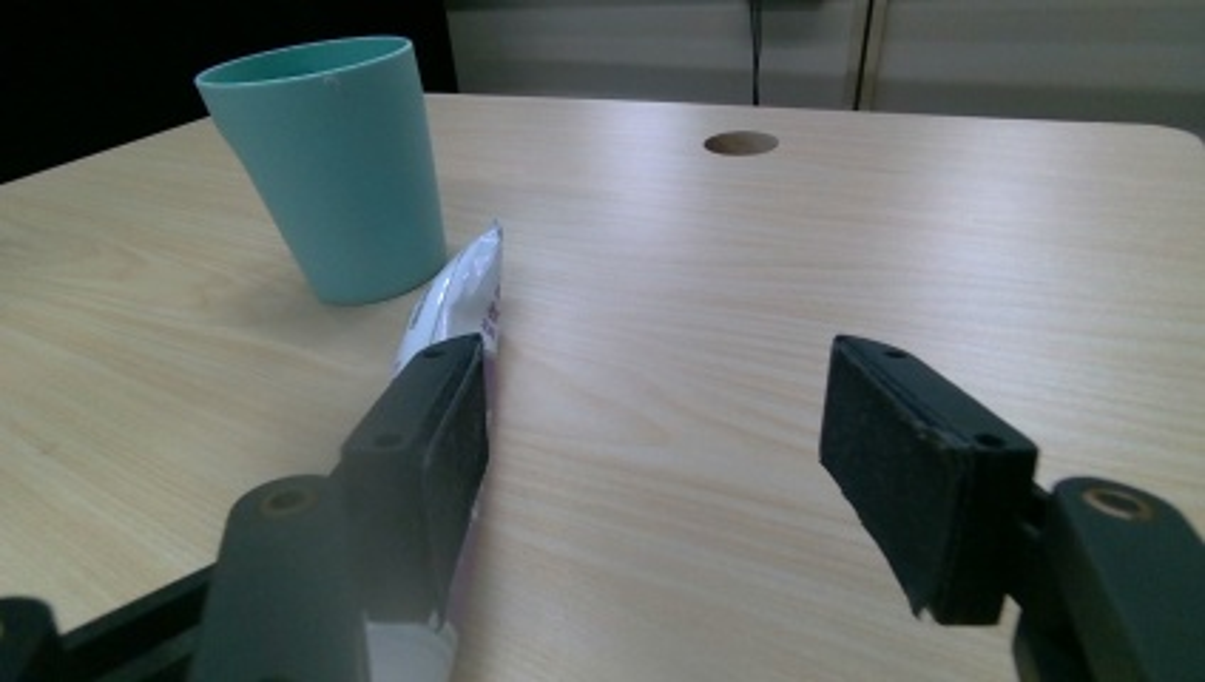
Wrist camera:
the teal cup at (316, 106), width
roughly 7.1 centimetres
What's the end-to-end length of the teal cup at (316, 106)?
roughly 12.3 centimetres
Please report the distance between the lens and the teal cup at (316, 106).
roughly 22.5 centimetres
